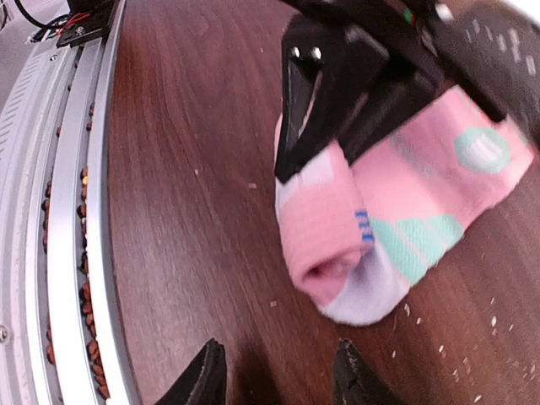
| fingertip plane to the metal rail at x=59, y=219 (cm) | 6.0 |
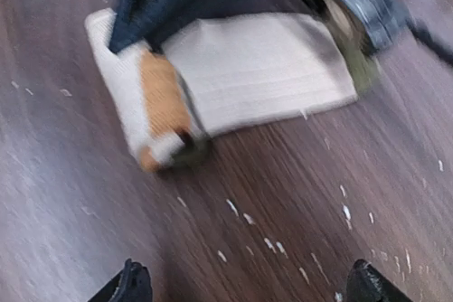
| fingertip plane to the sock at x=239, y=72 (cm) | 10.8 |
